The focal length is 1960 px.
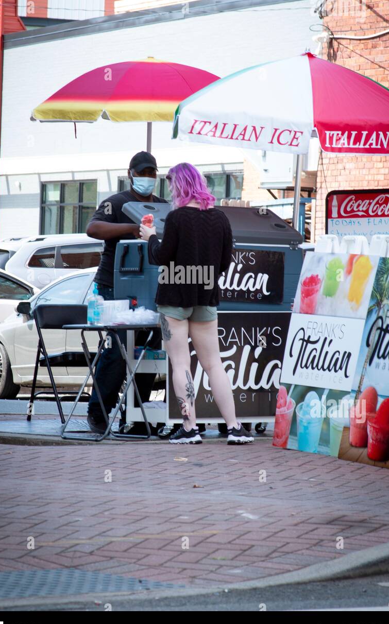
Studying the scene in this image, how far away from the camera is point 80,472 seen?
12.1m

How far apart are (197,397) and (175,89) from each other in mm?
5091

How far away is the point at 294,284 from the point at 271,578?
7.83 metres

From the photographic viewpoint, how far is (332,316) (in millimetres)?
14056

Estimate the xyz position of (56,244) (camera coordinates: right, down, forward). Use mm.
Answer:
(-1975, -969, 27959)

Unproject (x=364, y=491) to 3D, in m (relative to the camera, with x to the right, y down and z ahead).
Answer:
(0.99, 1.05, 11.46)

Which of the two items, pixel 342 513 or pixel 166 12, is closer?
pixel 342 513

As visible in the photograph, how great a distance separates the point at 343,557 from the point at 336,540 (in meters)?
0.53

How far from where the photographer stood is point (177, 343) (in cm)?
1413

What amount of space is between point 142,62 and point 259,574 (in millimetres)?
12315

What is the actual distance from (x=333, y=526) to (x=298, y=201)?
26.3 feet

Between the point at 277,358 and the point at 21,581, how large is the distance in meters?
7.94

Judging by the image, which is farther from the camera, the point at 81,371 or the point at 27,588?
the point at 81,371

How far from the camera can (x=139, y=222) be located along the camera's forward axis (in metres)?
14.6

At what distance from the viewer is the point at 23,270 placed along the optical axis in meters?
27.8

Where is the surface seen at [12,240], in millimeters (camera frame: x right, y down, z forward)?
(-3159, -1245, 33841)

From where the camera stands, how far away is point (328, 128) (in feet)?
51.0

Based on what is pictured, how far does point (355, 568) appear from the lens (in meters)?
8.43

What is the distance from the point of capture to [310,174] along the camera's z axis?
116 feet

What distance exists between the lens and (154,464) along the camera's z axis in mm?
12729

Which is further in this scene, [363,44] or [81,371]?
[363,44]
